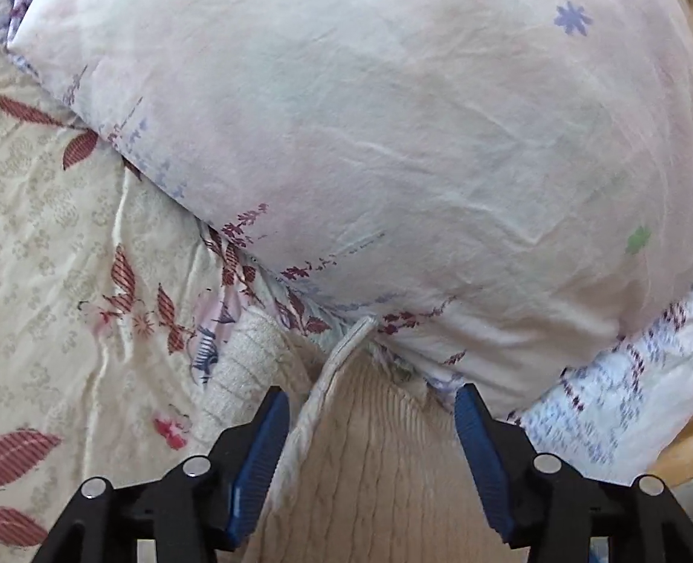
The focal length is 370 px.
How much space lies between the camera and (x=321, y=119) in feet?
0.412

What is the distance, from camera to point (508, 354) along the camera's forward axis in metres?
0.230

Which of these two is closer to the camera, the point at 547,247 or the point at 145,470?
the point at 145,470

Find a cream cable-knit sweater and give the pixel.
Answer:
[377,513]

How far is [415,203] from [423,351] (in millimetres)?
114

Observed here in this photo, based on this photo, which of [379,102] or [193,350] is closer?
[379,102]

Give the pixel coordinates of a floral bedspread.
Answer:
[13,272]

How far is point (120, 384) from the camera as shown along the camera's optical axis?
0.375 ft

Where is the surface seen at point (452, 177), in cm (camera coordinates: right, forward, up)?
(4.1, 13.8, 4.2)

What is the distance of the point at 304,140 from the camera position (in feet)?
0.428

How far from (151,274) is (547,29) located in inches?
7.58

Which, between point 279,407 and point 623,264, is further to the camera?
point 623,264

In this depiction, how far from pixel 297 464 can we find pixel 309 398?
0.031 m

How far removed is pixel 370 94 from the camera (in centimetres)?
12.1

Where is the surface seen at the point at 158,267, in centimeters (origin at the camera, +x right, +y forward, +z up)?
(-8.4, 15.0, 0.7)

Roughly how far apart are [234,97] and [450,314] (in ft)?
0.487

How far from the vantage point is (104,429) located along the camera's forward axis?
10.1 centimetres

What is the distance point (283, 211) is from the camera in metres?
0.151

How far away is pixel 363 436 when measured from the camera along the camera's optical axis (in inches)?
6.93
